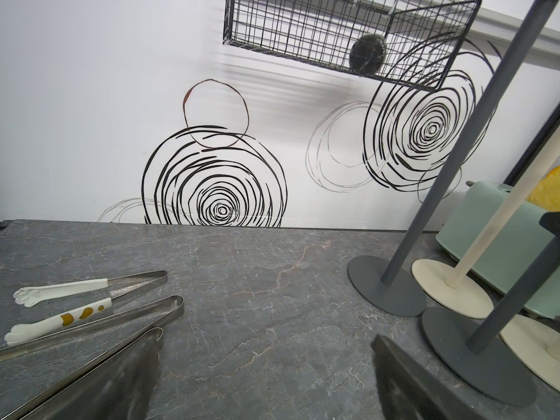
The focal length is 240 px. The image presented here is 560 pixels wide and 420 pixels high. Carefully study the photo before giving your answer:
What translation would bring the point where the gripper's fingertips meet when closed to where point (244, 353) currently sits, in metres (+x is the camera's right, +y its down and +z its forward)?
(-0.039, 0.118, 0.197)

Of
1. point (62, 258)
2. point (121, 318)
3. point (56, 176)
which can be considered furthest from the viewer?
point (56, 176)

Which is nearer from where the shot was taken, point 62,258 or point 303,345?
point 303,345

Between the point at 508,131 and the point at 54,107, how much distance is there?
3.125ft

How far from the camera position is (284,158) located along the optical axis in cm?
51.3

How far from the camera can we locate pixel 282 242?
1.638 ft

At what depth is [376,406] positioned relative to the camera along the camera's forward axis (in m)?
0.280

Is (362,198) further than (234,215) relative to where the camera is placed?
Yes

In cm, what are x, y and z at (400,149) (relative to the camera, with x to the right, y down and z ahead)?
(27.7, -13.2, 57.0)

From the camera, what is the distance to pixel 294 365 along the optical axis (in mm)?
296

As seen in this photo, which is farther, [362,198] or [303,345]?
[362,198]

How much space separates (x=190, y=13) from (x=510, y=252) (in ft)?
2.228

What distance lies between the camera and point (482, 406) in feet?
1.016

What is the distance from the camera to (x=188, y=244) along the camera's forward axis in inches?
17.05

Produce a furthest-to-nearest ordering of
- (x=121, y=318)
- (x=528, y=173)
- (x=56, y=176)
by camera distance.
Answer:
(x=56, y=176), (x=528, y=173), (x=121, y=318)

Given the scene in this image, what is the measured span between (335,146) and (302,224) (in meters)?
0.193

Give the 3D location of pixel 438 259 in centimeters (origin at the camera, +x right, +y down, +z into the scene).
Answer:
(36.1, 10.7, 56.7)

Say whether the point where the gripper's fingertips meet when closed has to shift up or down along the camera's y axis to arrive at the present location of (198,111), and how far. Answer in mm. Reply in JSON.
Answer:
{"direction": "up", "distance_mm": 222}

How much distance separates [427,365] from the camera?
34.0cm

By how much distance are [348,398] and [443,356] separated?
6.84 inches

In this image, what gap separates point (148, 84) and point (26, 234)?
32.0 centimetres

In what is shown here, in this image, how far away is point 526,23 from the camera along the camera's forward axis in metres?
0.270

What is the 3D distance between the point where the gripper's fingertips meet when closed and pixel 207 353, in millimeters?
236

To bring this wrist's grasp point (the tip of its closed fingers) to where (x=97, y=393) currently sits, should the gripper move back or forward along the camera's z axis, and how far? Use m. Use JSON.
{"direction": "back", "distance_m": 0.034}

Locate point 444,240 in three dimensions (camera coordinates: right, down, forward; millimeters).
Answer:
(380, 68, 576)

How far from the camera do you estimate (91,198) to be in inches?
17.29

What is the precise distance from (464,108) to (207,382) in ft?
2.285
